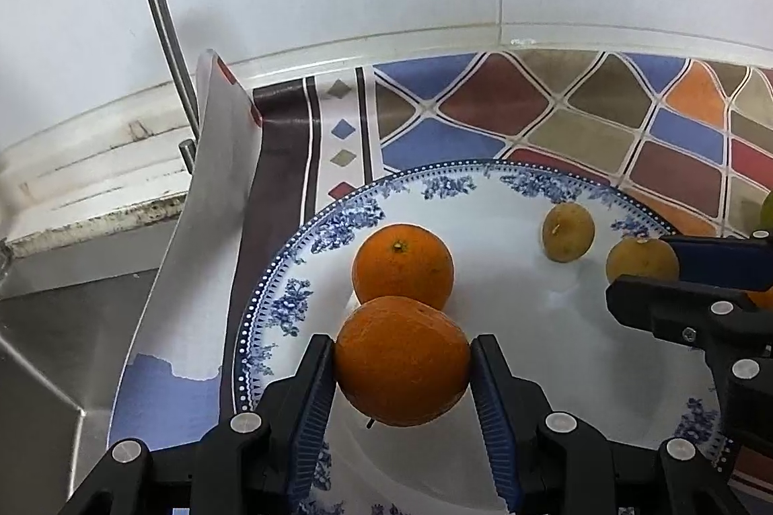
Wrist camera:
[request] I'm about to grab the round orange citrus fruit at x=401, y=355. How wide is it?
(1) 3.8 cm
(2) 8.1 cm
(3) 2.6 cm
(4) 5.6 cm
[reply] (1) 3.8 cm
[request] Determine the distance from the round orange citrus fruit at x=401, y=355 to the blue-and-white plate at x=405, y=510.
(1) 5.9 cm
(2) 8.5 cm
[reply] (1) 5.9 cm
